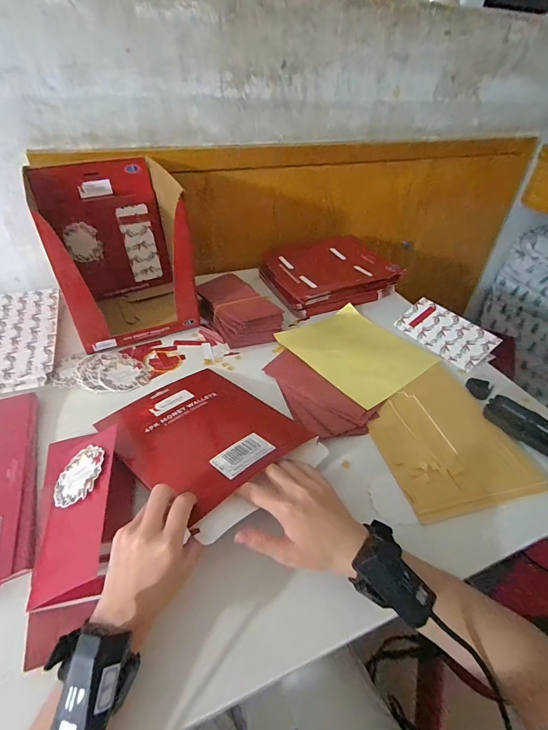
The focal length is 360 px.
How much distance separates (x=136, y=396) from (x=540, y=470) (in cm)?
57.5

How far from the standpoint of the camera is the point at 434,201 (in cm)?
130.1

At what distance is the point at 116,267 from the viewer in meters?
0.72

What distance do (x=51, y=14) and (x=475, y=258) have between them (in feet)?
4.56

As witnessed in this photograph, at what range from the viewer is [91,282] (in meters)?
0.71

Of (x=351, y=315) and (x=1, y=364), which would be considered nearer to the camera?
(x=1, y=364)

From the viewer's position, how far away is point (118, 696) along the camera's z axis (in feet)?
0.82

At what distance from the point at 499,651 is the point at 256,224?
0.85 metres

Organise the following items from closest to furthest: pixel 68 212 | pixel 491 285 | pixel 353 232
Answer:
pixel 68 212
pixel 353 232
pixel 491 285

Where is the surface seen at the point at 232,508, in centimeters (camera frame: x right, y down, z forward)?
(-4.2, 14.5, 36.7)

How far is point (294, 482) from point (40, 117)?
0.73 m

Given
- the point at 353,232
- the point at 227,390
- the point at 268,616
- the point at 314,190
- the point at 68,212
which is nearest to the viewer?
the point at 268,616

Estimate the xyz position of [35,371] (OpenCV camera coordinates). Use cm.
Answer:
(-36.4, 0.9, 55.3)

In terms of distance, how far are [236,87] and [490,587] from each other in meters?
1.05

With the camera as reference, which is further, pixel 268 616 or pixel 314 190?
pixel 314 190

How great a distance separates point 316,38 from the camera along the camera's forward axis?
0.72 metres

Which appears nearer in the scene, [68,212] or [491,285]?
[68,212]

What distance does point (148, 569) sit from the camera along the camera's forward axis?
0.969ft

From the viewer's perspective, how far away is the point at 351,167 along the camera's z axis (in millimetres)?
858

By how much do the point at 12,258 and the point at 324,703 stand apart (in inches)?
33.63

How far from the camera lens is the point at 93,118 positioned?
65.1 centimetres

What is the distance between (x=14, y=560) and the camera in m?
0.37

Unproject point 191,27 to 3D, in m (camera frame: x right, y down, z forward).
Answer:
(-0.144, -0.586, 0.629)
